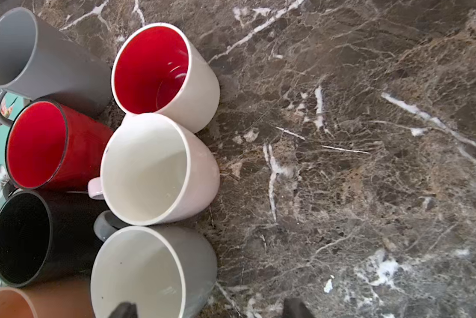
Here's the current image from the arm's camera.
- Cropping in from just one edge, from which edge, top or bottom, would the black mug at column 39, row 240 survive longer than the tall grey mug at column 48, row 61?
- Top
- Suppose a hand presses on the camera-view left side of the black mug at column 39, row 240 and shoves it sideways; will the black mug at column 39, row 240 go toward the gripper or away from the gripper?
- Toward the gripper
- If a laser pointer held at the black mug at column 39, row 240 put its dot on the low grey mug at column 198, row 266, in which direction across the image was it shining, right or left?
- Right
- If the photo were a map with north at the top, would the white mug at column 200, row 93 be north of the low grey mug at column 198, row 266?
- Yes
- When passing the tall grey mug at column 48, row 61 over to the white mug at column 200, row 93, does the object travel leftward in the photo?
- No
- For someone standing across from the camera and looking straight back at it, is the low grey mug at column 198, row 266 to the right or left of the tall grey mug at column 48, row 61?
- Left
